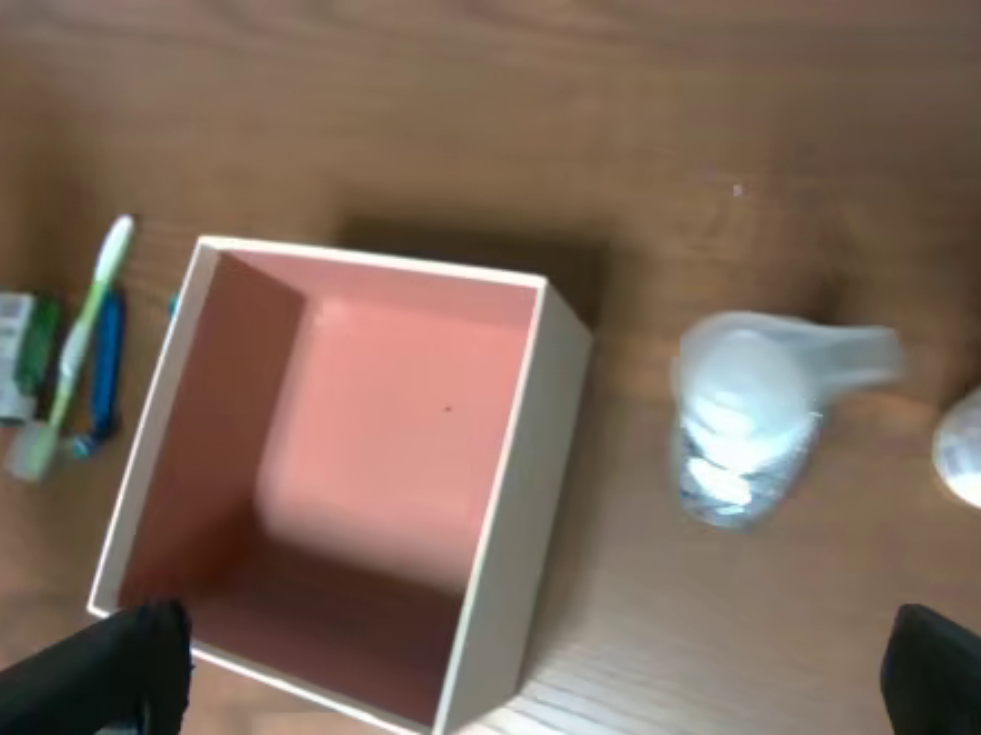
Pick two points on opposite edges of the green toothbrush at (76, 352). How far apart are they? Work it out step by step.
Actual span ≈ 18.5 cm
Edge pixels: (20, 477), (133, 229)
Apparent span = √((133 - 20)² + (477 - 229)²) = 273 px
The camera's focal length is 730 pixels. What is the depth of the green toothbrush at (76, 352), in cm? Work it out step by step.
Distance = focal length × actual span / apparent span = 730 × 18.5 / 273 = 49.5 cm
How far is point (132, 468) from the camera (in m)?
0.349
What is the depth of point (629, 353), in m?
0.377
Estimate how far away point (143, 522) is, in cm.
35.9
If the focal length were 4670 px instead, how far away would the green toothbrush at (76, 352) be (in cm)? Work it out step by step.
Distance = focal length × actual span / apparent span = 4670 × 18.5 / 273 = 316.5 cm
